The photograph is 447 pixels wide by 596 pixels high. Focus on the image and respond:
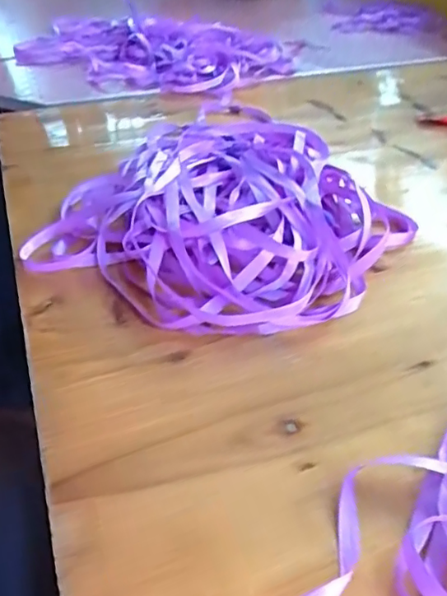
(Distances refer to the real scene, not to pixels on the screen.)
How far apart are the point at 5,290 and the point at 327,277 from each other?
0.70 meters

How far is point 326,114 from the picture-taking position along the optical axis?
0.66 metres

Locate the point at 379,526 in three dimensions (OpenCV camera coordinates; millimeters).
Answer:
(74, 108, 259)

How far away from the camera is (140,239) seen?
420 millimetres

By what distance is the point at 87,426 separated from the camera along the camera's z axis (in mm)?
300

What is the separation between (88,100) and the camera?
0.73 metres

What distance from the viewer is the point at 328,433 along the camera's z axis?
301 millimetres

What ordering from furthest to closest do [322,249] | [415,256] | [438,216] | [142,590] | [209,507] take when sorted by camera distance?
[438,216] > [415,256] > [322,249] > [209,507] > [142,590]

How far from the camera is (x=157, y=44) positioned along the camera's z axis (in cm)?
82.7

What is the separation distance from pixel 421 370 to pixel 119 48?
2.353 feet

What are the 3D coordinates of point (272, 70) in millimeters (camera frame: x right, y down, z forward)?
(69, -326, 785)

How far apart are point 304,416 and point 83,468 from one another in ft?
0.40

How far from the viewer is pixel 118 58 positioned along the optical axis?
2.743 ft

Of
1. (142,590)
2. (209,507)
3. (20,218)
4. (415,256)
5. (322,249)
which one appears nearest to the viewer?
(142,590)

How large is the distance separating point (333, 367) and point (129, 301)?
0.15 metres

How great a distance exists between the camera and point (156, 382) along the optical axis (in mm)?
329

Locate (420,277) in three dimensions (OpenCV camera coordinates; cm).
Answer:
(14.8, -1.6, 41.4)

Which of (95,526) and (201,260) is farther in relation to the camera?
(201,260)

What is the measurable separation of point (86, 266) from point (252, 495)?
0.22 meters

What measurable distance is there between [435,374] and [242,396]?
12.1 cm

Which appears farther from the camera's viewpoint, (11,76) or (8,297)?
(8,297)

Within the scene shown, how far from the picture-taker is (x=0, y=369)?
1134 millimetres

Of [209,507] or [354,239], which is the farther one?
[354,239]
